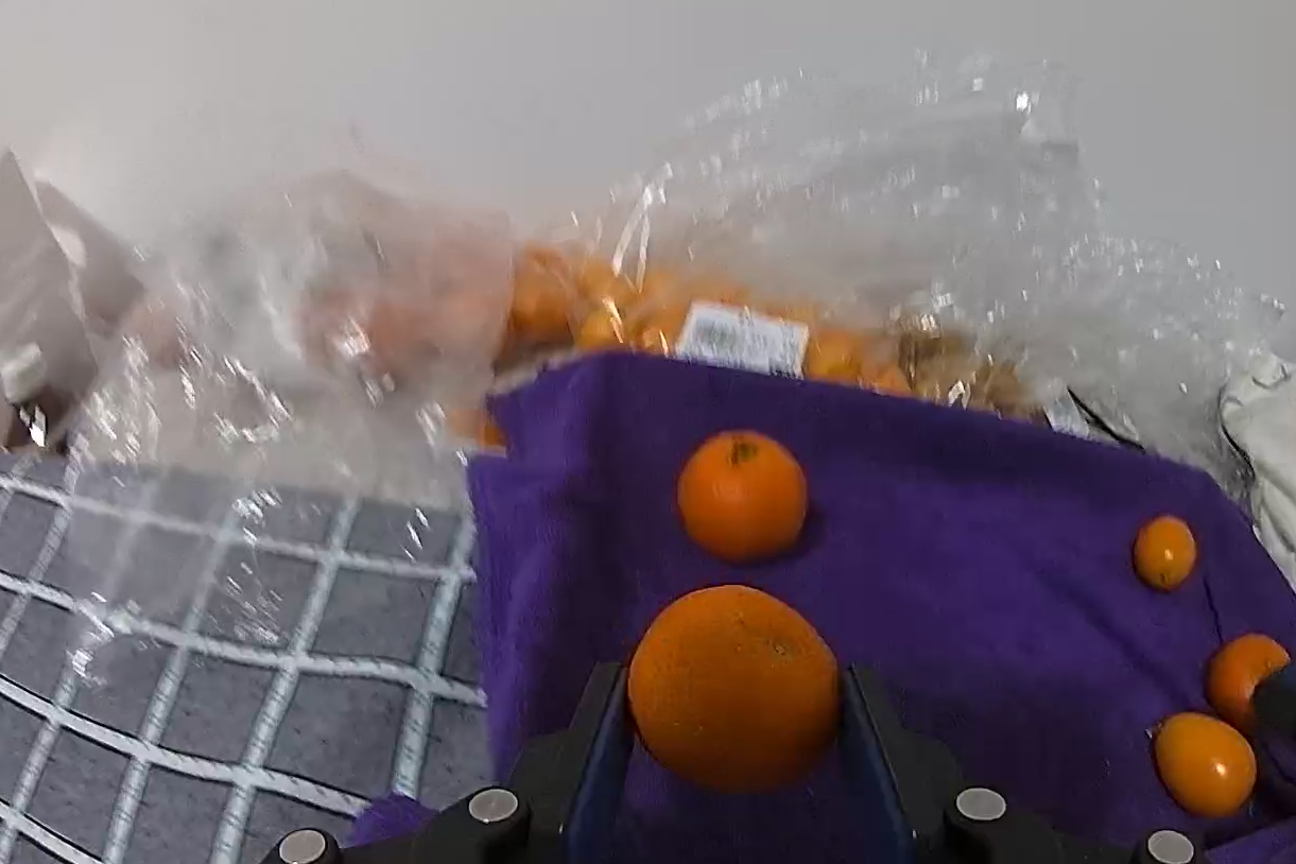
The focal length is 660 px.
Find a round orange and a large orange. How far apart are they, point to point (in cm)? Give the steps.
Round orange: pixel (742, 494), depth ~ 20.0 cm
Large orange: pixel (730, 676), depth ~ 10.4 cm
Difference across the image ~ 3.3 cm
Depth difference = 20.0 - 10.4 = 9.6 cm
Distance = sqrt(difference across the image**2 + depth difference**2) = sqrt(3.3**2 + 9.6**2) = 10.2 cm
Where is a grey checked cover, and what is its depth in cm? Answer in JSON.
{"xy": [253, 680], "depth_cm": 14.1}
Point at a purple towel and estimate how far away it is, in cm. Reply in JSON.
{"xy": [960, 562], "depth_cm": 24.3}
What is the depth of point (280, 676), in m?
0.14
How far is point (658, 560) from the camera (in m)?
0.21
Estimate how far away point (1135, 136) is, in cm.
32.7
